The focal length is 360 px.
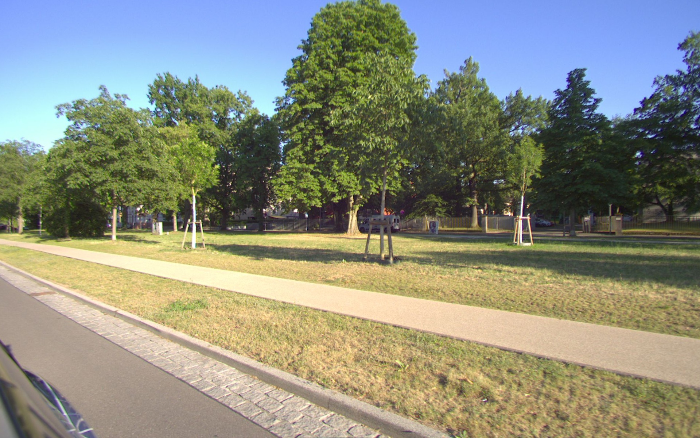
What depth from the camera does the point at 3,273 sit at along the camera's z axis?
1191 centimetres

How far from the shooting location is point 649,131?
4104 centimetres

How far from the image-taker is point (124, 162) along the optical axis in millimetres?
21035

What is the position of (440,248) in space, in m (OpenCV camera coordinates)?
(4.40, 1.39, 16.66)

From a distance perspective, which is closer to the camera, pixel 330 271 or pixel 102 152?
pixel 330 271

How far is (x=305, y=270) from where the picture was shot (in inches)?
377

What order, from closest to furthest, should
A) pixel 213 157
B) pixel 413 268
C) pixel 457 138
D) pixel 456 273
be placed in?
1. pixel 456 273
2. pixel 413 268
3. pixel 457 138
4. pixel 213 157

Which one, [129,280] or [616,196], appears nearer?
[129,280]

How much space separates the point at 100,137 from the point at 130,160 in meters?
1.87

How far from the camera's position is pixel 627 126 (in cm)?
4095

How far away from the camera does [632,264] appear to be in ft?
32.4

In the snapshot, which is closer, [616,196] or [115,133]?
[115,133]

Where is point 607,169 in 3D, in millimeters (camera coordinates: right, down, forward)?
(16414, -2906, 22696)

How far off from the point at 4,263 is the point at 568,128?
102 feet

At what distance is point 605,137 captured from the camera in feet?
78.5

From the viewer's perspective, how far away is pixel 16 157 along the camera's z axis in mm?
43757

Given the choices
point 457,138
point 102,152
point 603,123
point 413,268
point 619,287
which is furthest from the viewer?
point 603,123

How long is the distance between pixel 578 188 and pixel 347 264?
20820mm

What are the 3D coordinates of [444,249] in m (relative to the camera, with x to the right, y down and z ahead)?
(4.42, 1.38, 16.09)

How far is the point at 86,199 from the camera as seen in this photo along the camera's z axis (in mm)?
28837

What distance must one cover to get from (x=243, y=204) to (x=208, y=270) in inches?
1529

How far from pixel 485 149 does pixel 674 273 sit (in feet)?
129

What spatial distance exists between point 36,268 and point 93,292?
684 cm
